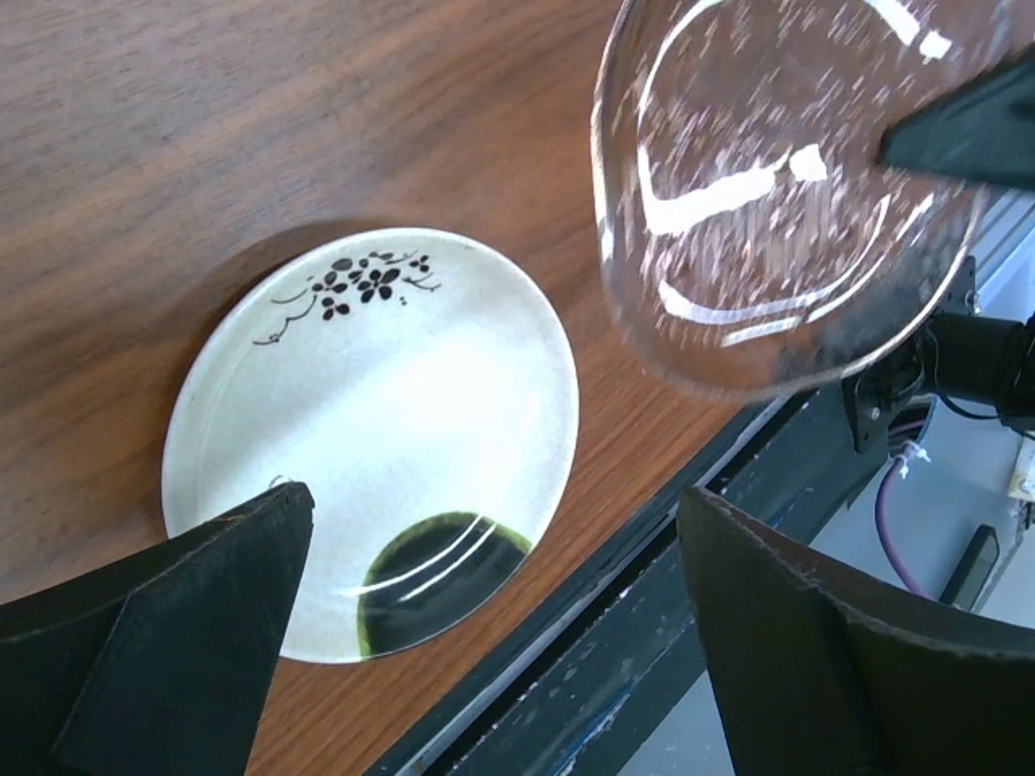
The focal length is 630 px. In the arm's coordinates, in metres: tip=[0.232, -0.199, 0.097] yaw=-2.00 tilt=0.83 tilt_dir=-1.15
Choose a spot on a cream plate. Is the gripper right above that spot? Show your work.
Cream plate: pixel (393, 375)
Spot straight below the gripper: (363, 419)
Error right in the image ≈ 0.012 m
Error up in the image ≈ 0.012 m
Image right, in the arm's axes = (cos(yaw), sin(yaw)) = (cos(-2.00), sin(-2.00)) = (-0.416, -0.909)
Image up, in the arm's axes = (-sin(yaw), cos(yaw)) = (0.909, -0.416)
Move = error right × image right + error up × image up = 0.012 × (-0.416, -0.909) + 0.012 × (0.909, -0.416) = (0.006, -0.016) m
Target = tip + move = (0.232, -0.199) + (0.006, -0.016) = (0.238, -0.215) m
Length of the move = √(0.006² + (-0.016)²) = 0.017 m
Lined up (within 0.02 m)? 0.017 < 0.02, so yes
